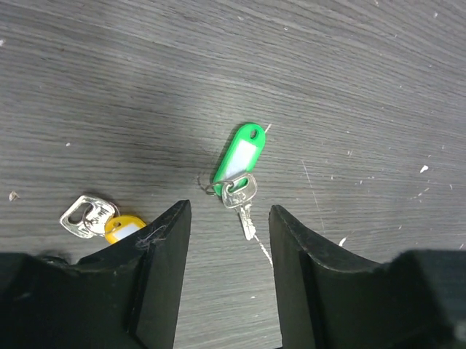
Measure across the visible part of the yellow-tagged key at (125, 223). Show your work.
Actual size ≈ 1.9 cm
Edge pixels: (104, 235), (137, 217)
Size in pixels = sqrt((137 - 104)^2 + (235 - 217)^2) = 38 px
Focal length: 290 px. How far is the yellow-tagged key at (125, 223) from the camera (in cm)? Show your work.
Depth = focal length * actual size / size in pixels = 290 * 1.9 / 38 = 14.5 cm
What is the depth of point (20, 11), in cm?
10.8
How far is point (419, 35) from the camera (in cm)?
20.1
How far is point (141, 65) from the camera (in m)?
0.133
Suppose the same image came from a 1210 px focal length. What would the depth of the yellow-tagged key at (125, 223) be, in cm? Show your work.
Depth = focal length * actual size / size in pixels = 1210 * 1.9 / 38 = 60.5 cm
